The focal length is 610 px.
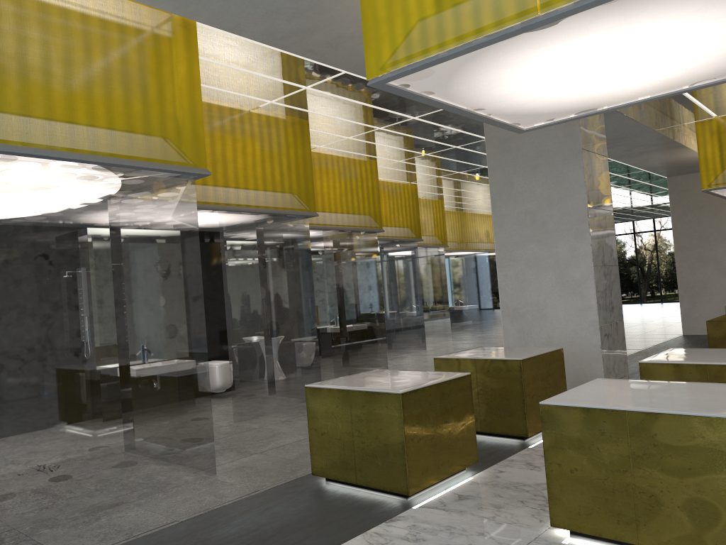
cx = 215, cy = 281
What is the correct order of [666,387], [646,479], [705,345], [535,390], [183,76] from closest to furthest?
1. [646,479]
2. [666,387]
3. [183,76]
4. [535,390]
5. [705,345]

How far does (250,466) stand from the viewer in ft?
26.3

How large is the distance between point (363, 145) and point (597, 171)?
18.6ft

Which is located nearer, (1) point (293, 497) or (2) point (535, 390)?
(1) point (293, 497)

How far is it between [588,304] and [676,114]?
7638 millimetres

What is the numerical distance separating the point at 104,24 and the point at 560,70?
15.8 ft

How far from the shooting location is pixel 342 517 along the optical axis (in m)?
5.97

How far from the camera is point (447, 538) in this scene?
5.30 meters

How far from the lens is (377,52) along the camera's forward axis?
5.58 meters

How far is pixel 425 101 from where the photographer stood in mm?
6299

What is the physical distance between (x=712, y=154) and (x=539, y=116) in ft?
38.4

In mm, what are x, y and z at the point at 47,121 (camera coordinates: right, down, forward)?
(-1783, -1701, 6439)

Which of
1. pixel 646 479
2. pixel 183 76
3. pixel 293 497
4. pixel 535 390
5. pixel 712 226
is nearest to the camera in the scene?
pixel 646 479

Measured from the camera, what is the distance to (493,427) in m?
8.49

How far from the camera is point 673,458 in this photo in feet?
14.7

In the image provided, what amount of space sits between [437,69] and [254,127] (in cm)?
644

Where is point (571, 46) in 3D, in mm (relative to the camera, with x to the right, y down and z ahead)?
(3016, -1991, 5127)

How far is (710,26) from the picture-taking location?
194 inches

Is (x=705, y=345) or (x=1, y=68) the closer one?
(x=1, y=68)

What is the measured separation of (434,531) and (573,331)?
6.69m

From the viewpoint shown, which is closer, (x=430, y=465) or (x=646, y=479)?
(x=646, y=479)

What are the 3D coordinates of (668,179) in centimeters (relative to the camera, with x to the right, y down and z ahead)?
(1543, -347, 2063)

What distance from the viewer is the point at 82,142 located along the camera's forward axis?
6.70 meters
